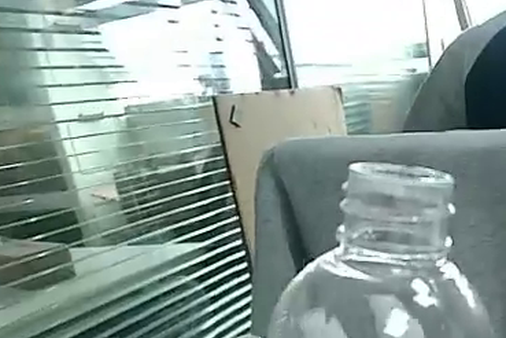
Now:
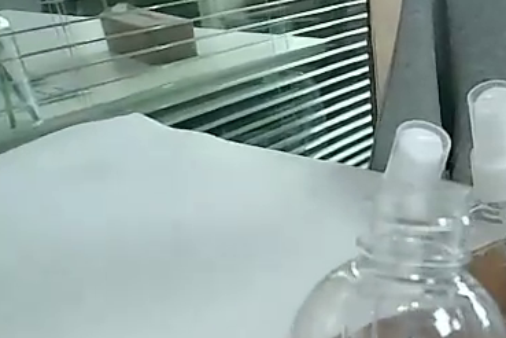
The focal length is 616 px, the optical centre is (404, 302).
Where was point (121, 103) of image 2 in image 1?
out of view
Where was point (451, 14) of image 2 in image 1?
[300, 219]
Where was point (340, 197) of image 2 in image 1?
out of view
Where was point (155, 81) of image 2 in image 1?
[32, 307]
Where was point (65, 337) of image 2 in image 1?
out of view
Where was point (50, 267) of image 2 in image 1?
out of view
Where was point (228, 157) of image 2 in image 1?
out of view
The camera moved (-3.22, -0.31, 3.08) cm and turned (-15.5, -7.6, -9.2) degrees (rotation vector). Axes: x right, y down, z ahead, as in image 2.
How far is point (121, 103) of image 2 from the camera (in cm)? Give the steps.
Match in image 1: out of view, so can't triangulate
Depth: about 71.8 cm
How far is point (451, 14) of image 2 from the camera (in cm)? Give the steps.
Match in image 1: (300, 219)
Lens distortion: small
Without the rotation = (300, 219) rotated by (15.5, 7.6, 9.2) degrees = (407, 31)
Disparity in x = 407 - 451 = -44 px
Pixels from centre = 407 - 404 = 3 px
Depth = (focal length * move right - pixels from centre * move ahead) / disparity = (616 * (-3.22) - 3 * 3.08) / (-44) = (-1983.52 - 9.24) / (-44) = -1992.76 / (-44) = 45.3 cm
